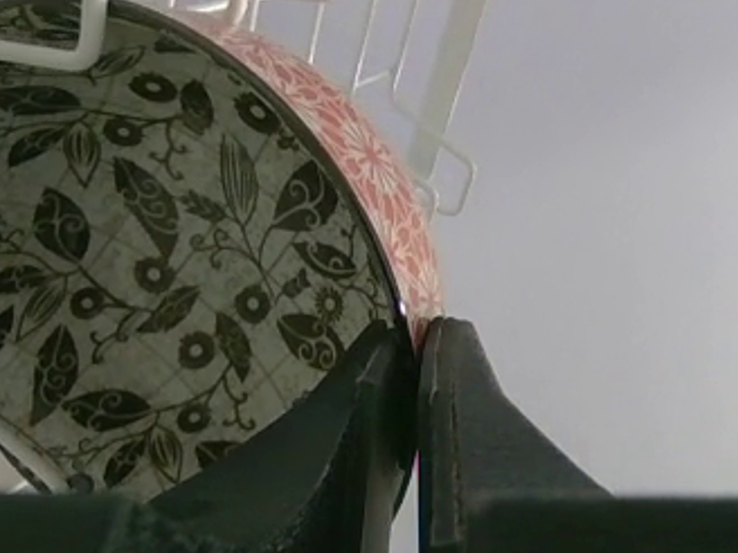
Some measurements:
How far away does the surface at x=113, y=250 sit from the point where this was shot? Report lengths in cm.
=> 19.8
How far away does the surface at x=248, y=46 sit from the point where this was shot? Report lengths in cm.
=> 14.3
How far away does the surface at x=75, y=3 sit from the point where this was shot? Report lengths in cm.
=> 14.6
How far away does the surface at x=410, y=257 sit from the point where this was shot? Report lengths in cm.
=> 13.9
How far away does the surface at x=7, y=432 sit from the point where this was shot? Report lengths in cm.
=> 19.8
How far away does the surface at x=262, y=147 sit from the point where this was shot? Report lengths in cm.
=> 17.5
